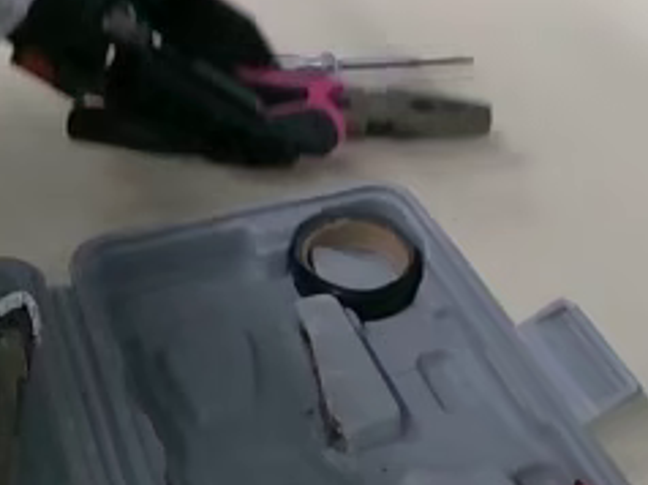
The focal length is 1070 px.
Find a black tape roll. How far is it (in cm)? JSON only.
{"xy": [358, 232], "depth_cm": 35.9}
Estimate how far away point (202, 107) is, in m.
0.382
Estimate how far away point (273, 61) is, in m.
0.416
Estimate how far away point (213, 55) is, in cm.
39.6
